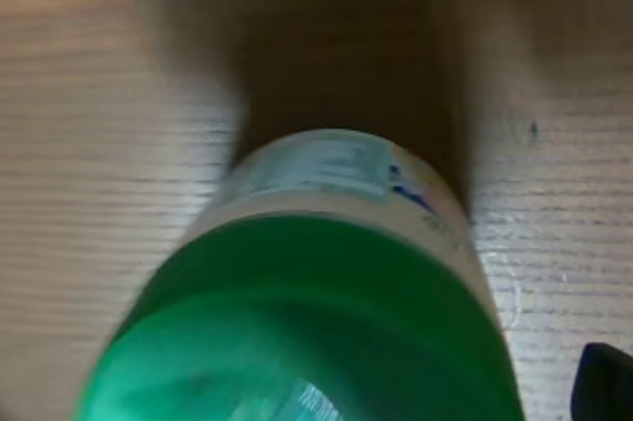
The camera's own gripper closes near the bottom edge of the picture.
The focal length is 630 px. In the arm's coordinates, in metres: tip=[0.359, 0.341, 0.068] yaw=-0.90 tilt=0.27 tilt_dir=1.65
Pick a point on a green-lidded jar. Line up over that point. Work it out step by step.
Green-lidded jar: pixel (299, 408)
Spot straight below the gripper: (243, 414)
Error right in the picture ≈ 0.010 m
Error up in the picture ≈ 0.009 m
Picture right, in the arm's axes = (cos(yaw), sin(yaw)) = (cos(-0.90), sin(-0.90)) = (0.622, -0.783)
Picture up, in the arm's axes = (-sin(yaw), cos(yaw)) = (0.783, 0.622)
Move = error right × picture right + error up × picture up = 0.010 × (0.622, -0.783) + 0.009 × (0.783, 0.622) = (0.013, -0.002) m
Target = tip + move = (0.359, 0.341) + (0.013, -0.002) = (0.372, 0.339) m
Length of the move = √(0.013² + (-0.002)²) = 0.013 m
Lined up already (within 0.02 m)? 0.013 < 0.02, so yes
